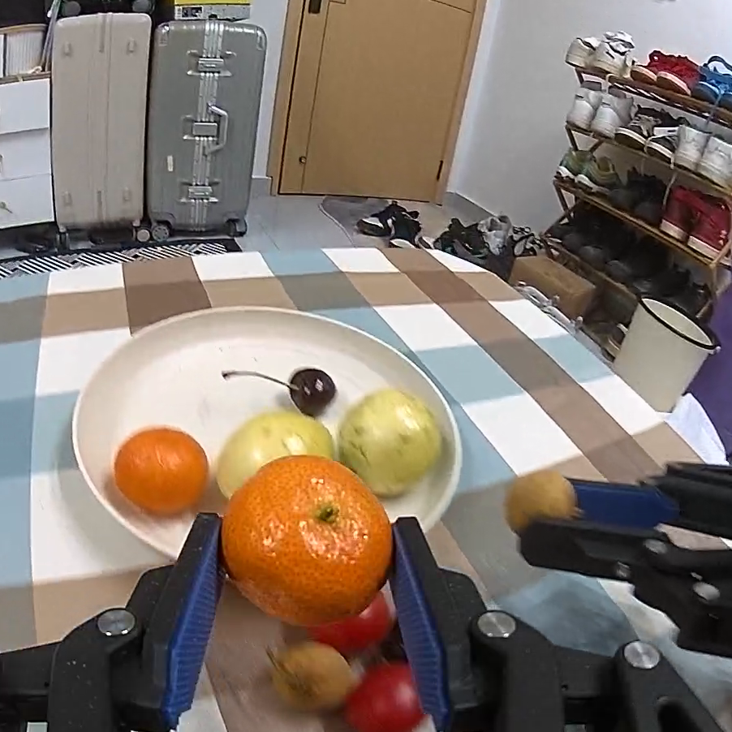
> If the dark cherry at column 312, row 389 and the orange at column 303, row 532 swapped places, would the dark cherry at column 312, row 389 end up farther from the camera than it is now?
No
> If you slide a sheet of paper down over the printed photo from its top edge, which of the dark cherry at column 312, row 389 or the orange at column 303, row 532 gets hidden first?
The dark cherry
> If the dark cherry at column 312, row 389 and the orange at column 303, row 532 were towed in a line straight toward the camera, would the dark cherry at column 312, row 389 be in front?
No
